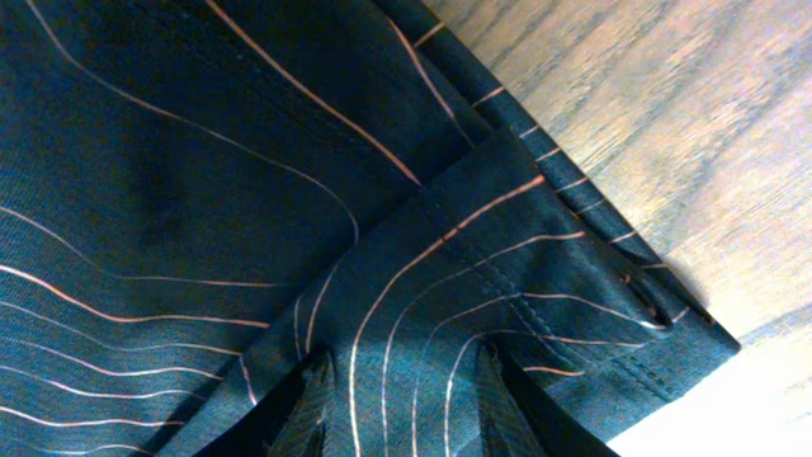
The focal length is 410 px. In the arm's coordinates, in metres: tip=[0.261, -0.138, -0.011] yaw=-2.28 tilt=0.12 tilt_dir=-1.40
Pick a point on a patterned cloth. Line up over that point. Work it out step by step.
Patterned cloth: pixel (288, 189)
Where the gripper would land: (400, 364)
Offset right in the picture ≈ -0.023 m
Offset up in the picture ≈ 0.044 m
Picture right, in the arm's axes = (cos(yaw), sin(yaw)) = (cos(-2.28), sin(-2.28)) = (-0.651, -0.759)
Picture up, in the arm's axes = (-sin(yaw), cos(yaw)) = (0.759, -0.651)
Move = offset right × picture right + offset up × picture up = -0.023 × (-0.651, -0.759) + 0.044 × (0.759, -0.651) = (0.048, -0.011) m
Goal = tip + move = (0.261, -0.138) + (0.048, -0.011) = (0.309, -0.149) m
Distance to move = √(0.048² + (-0.011)²) = 0.049 m
Lined up before the move (within 0.02 m)? 0.049 ≥ 0.02, so no
